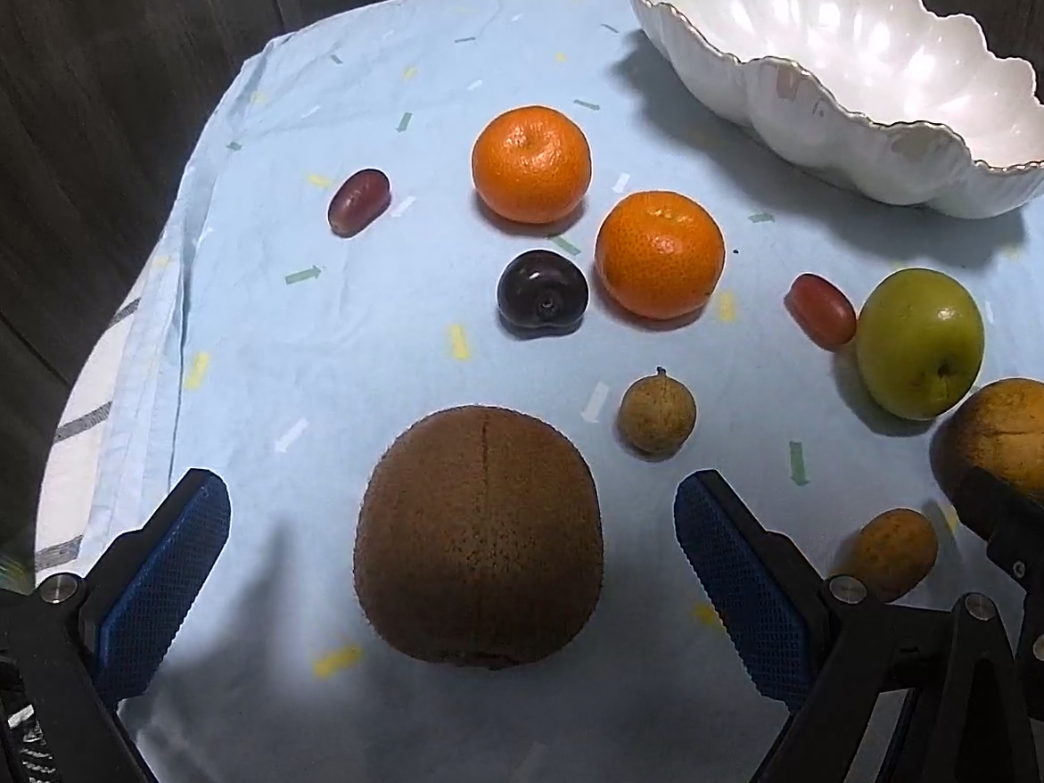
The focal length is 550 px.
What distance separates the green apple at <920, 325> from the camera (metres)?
~0.117 m
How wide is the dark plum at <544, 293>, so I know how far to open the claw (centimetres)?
~3.0 cm
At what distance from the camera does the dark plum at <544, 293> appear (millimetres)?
~172 mm
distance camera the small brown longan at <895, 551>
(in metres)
~0.096 m
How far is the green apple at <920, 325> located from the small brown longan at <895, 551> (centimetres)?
~6.6 cm
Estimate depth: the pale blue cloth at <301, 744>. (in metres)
~0.107 m
